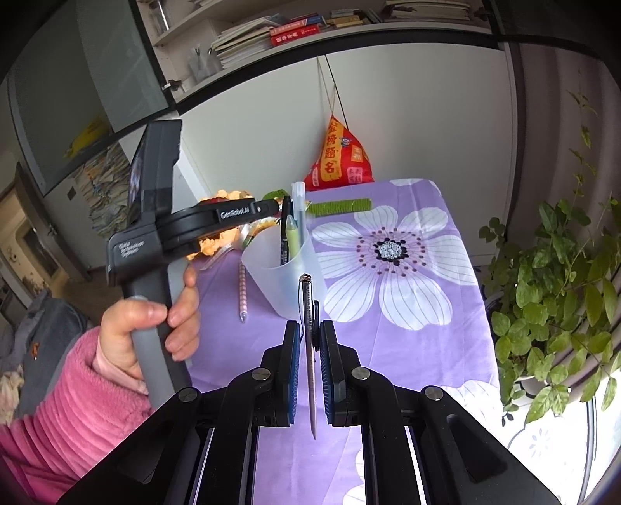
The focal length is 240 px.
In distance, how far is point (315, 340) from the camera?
0.395 ft

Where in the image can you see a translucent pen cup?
(283, 276)

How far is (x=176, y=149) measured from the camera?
0.441ft

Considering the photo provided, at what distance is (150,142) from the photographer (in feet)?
0.393

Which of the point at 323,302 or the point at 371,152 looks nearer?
the point at 323,302

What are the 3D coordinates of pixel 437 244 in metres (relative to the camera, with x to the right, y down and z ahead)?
(0.182, -0.030, 0.301)

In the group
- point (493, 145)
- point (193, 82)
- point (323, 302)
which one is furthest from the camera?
point (193, 82)

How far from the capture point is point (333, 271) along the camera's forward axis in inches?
12.90

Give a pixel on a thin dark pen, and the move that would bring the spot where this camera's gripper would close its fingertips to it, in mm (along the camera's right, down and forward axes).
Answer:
(309,311), offset (-1, -13, -9)

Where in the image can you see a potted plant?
[551, 303]

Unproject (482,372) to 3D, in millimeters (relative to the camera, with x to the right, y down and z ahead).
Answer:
(166, 102, 168)

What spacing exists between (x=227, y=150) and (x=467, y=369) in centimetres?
79.4

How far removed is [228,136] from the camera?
63.6cm

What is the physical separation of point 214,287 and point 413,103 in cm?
63.9

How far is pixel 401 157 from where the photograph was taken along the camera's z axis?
59.9 cm

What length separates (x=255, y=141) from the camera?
637 mm

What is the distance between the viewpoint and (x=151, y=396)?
5.24 inches

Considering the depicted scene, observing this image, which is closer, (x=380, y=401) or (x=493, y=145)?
(x=380, y=401)

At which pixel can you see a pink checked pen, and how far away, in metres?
[243,289], 0.348 metres

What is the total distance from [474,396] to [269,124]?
73.2 cm

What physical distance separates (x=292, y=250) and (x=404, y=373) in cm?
16.1
